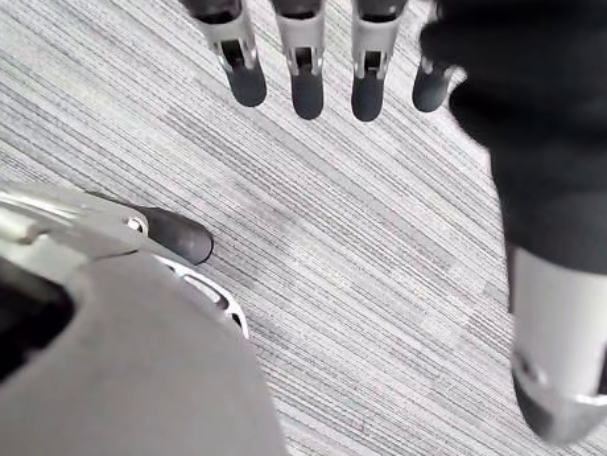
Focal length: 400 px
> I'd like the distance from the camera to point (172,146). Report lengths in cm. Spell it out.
fifty-four centimetres
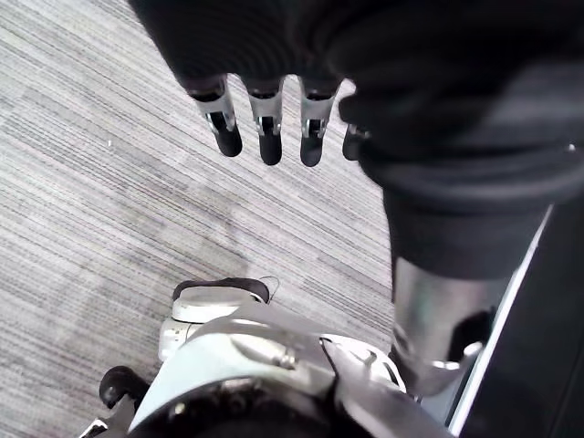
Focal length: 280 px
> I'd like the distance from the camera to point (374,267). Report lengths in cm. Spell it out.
sixty-two centimetres
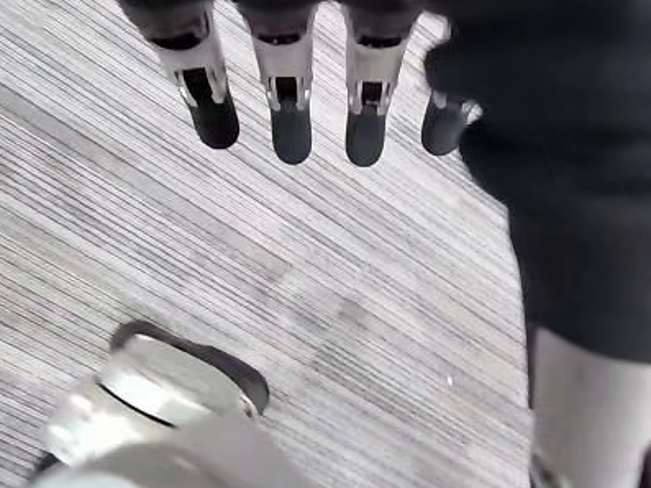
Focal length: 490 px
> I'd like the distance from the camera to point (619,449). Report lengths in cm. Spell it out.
seven centimetres
